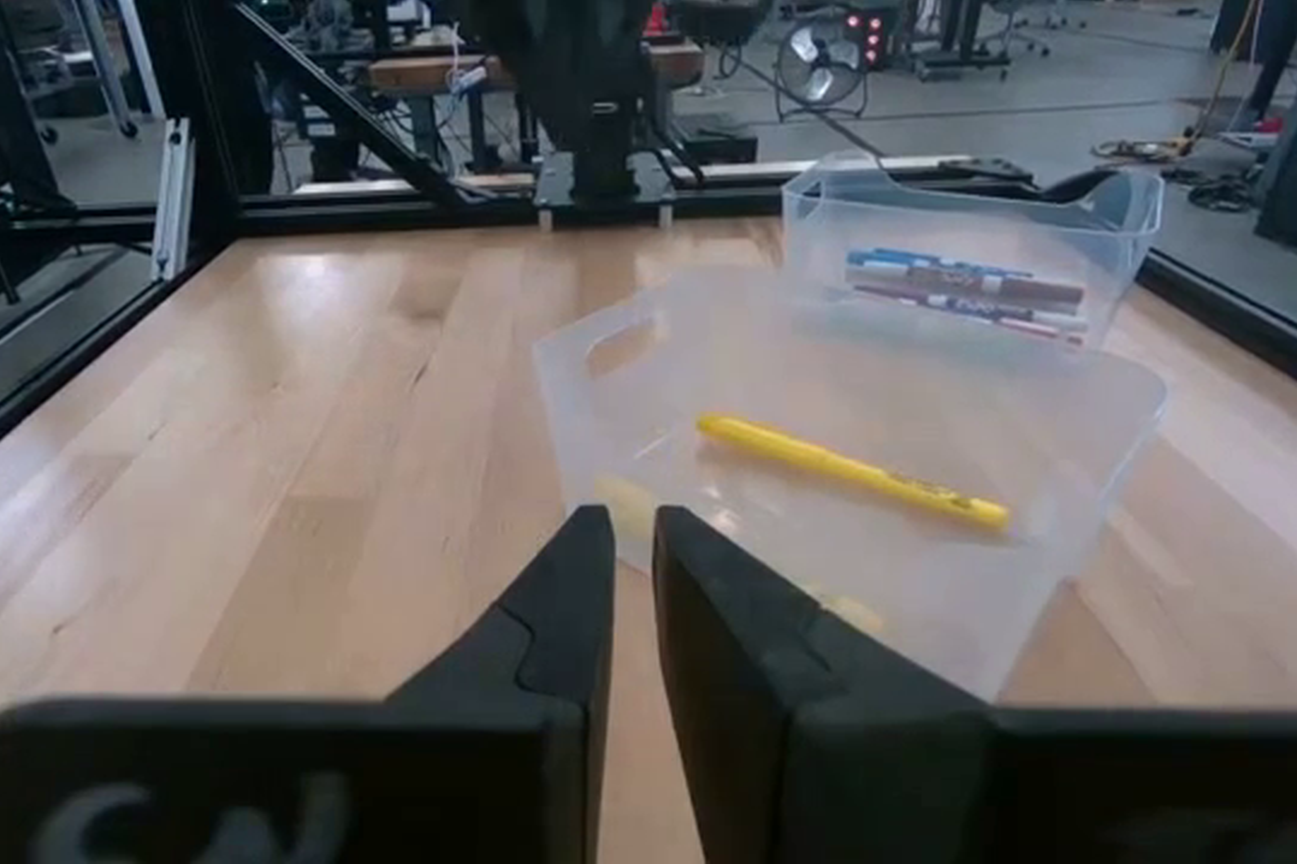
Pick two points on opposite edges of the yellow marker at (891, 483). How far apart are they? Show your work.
Actual size ~ 14.4 cm
Opposite edges: (699, 419), (1007, 522)
Size in pixels = sqrt((1007 - 699)**2 + (522 - 419)**2) = 325 px
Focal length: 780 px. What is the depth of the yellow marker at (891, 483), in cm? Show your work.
Distance from the camera = focal length * actual size / size in pixels = 780 * 14.4 / 325 = 34.6 cm
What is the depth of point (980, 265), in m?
0.455
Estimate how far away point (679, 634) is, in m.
0.089
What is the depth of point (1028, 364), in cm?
44.5
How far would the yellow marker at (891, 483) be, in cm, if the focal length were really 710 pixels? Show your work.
Distance from the camera = focal length * actual size / size in pixels = 710 * 14.4 / 325 = 31.5 cm
